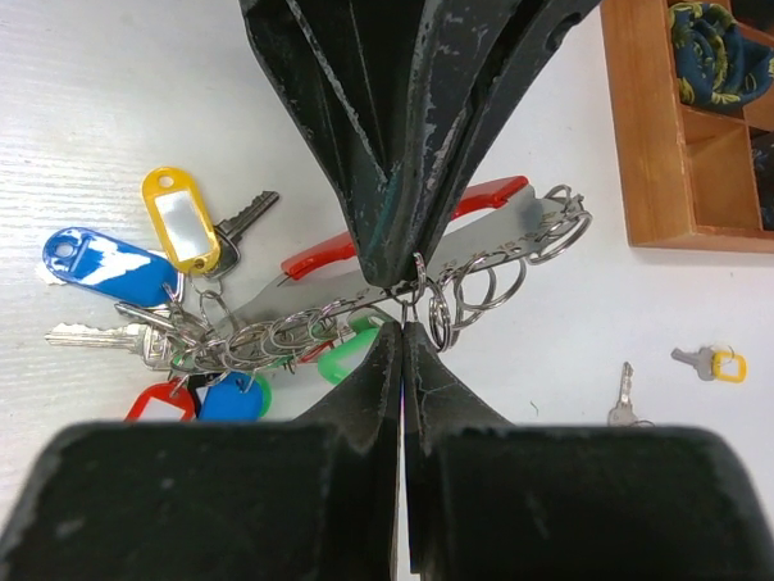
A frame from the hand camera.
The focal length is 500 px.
Would the yellow tag at [172, 196] need to travel left to come in line with the gripper, which stays still? Write 1 for yes and 0 for no.
0
Taking the yellow tag at [172, 196] as the starting point, is the red tag at [158, 402] up or down in the frame?
down
The red tag at [158, 402] right of hand? Write 1 for yes and 0 for no.
0
